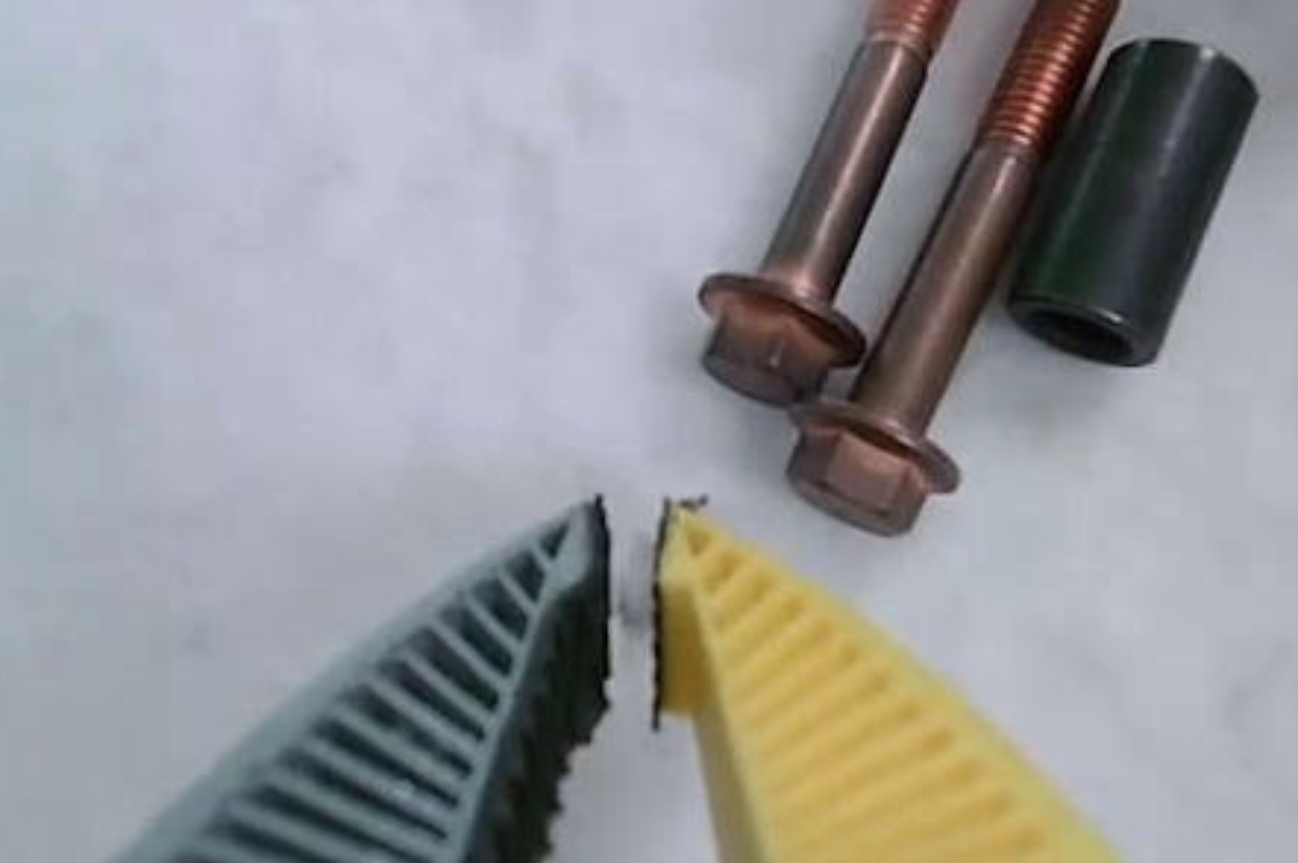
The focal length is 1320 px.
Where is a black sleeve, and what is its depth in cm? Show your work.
Location: (1137, 204)
Opposite edges: (1067, 349), (1188, 41)
Size in pixels = √((1188 − 1067)² + (349 − 41)²) = 331 px
True size ≈ 3.7 cm
Depth = focal length × true size / size in pixels = 1320 × 3.7 / 331 = 14.8 cm
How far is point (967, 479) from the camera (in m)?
0.156
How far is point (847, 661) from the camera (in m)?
0.108
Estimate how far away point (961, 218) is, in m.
0.154
